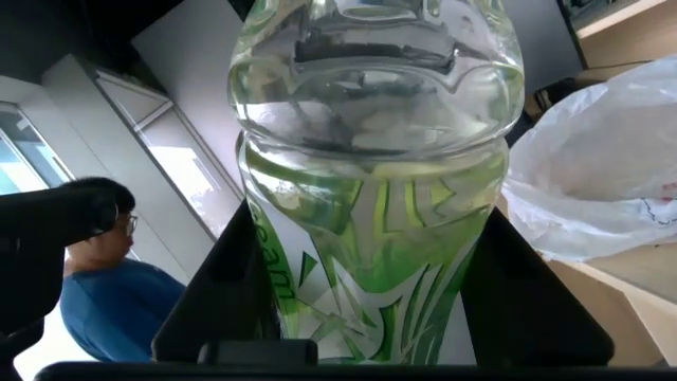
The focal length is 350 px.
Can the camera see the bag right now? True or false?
true
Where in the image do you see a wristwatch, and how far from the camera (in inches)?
not in this picture
